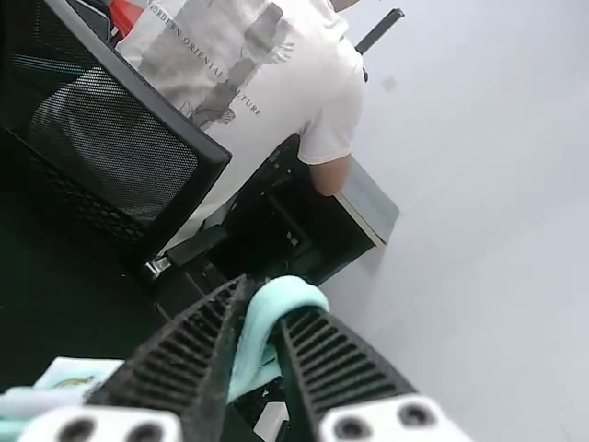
In camera coordinates, the point at (344, 396) has a depth of 0.09 m.
Measured from the camera, the point at (417, 64) is 1.78 m away.
Measured from the camera, the point at (501, 123) is 1.68 m away.
Looking through the camera, the point at (21, 320) is about 0.39 m away.
